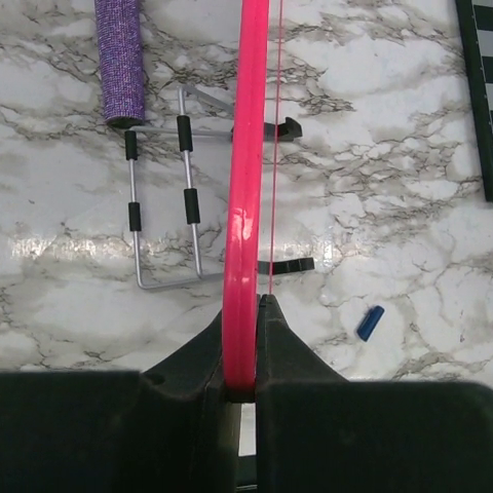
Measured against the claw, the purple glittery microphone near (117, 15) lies left.
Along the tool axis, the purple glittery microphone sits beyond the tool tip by 32.4 centimetres.
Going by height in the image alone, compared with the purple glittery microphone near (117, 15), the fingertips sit lower.
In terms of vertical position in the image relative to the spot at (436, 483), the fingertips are further up.
